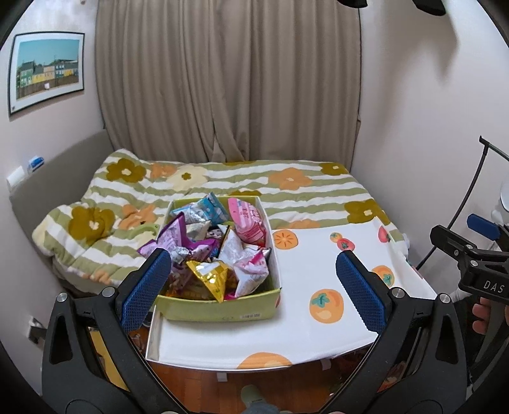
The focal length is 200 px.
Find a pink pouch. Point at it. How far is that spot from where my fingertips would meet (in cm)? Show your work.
Where the fingertips would meet: pixel (254, 247), depth ≈ 13.1 cm
Pink pouch: pixel (250, 223), depth ≈ 43.7 cm
Ahead = object depth - fingertip depth = 43.7 - 13.1 = 30.6 cm
Right of the fingertips ≈ -1.1 cm
Down from the fingertips ≈ 2.7 cm
Straight-line distance = sqrt(ahead^2 + right^2 + down^2) = sqrt(30.6^2 + (-1.1)^2 + 2.7^2) = 30.7 cm
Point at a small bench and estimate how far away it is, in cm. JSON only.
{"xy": [318, 338], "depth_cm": 32.1}
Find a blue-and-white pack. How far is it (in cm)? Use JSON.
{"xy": [204, 212], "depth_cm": 49.2}
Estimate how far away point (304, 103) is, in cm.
137.5
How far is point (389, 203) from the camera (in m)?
1.061
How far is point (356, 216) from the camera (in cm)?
92.8
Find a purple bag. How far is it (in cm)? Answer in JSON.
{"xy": [169, 239], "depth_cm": 31.7}
